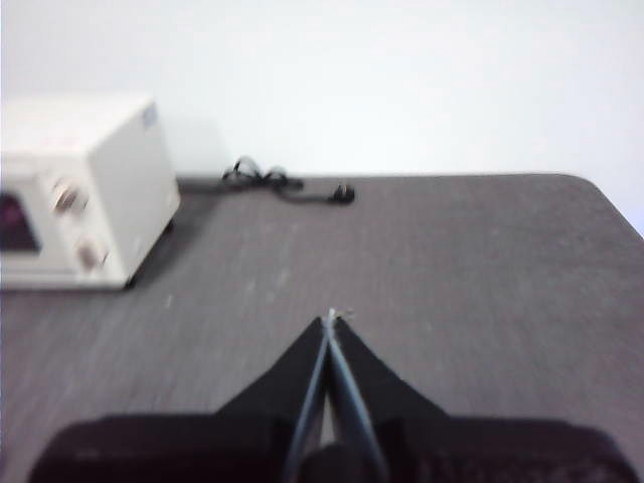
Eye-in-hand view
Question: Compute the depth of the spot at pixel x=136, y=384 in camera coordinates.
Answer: About 0.482 m

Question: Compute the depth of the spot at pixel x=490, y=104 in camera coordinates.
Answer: About 0.799 m

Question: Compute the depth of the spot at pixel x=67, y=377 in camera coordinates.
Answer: About 0.492 m

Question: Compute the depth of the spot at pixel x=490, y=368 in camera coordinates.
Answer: About 0.487 m

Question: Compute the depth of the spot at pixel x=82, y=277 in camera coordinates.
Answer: About 0.577 m

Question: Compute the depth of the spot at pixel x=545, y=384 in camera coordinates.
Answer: About 0.468 m

